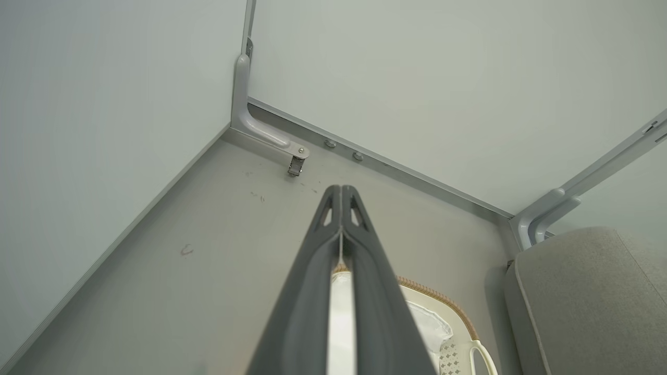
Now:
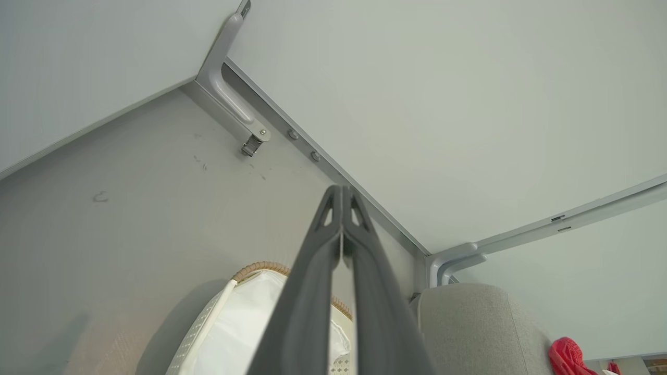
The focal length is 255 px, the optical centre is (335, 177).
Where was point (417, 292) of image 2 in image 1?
[511, 260]
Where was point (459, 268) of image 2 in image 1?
[552, 221]
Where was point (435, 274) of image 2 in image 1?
[526, 234]
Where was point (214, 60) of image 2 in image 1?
[239, 103]
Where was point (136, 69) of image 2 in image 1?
[180, 134]
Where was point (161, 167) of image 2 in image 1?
[226, 210]
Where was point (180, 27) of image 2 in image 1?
[201, 85]
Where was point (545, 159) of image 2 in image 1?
[607, 67]
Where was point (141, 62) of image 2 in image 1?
[181, 126]
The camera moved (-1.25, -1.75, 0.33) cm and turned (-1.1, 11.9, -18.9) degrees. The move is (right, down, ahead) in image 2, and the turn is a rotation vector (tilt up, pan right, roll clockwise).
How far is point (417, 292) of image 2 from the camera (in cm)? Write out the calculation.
In image 1: (511, 260)
Lens distortion: small
Corrected for the turn = (511, 260) rotated by (1.1, -11.9, 18.9) degrees = (411, 286)
Disparity in x = 411 − 417 = -6 px, too small to triangulate
Depth by eye ≈ 86.6 cm
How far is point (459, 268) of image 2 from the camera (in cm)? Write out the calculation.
In image 1: (552, 221)
Lens distortion: small
Corrected for the turn = (552, 221) rotated by (1.1, -11.9, 18.9) degrees = (453, 262)
Disparity in x = 453 − 459 = -6 px, too small to triangulate
Depth by eye ≈ 92.7 cm
